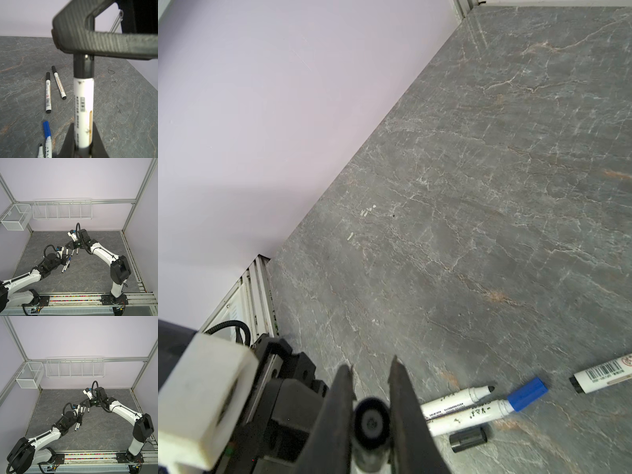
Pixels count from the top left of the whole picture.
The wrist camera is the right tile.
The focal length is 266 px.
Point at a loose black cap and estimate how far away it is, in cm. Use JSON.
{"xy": [470, 438], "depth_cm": 25.6}
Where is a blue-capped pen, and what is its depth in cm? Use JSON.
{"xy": [490, 408], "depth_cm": 25.5}
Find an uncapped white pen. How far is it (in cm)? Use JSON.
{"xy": [457, 399], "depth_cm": 27.3}
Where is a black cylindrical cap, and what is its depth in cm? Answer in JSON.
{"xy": [371, 423], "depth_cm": 7.3}
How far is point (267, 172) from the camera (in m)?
0.573
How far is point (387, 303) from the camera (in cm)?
38.7
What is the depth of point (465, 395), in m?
0.271
